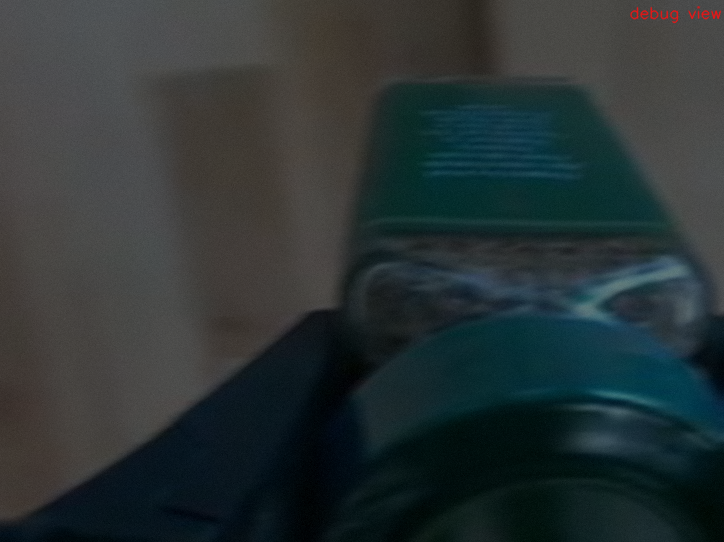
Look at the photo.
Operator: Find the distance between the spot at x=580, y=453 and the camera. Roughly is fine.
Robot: In this image, the depth of the spot at x=580, y=453 is roughly 7 cm.
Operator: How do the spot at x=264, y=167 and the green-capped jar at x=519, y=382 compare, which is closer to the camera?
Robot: Between the green-capped jar at x=519, y=382 and the spot at x=264, y=167, the nearer to the camera turns out to be the green-capped jar at x=519, y=382.
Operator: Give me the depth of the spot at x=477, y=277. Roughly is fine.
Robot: The distance between the lens and the spot at x=477, y=277 is 9 cm.
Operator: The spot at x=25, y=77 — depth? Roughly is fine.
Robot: As far as I can tell, the spot at x=25, y=77 is 30 cm from the camera.
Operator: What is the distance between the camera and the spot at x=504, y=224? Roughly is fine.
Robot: The distance from the camera to the spot at x=504, y=224 is 9 cm.
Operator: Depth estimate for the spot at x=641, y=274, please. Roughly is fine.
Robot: The distance from the camera to the spot at x=641, y=274 is 9 cm.
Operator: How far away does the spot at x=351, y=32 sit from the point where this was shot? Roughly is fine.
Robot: The estimated depth of the spot at x=351, y=32 from the camera is 31 cm.
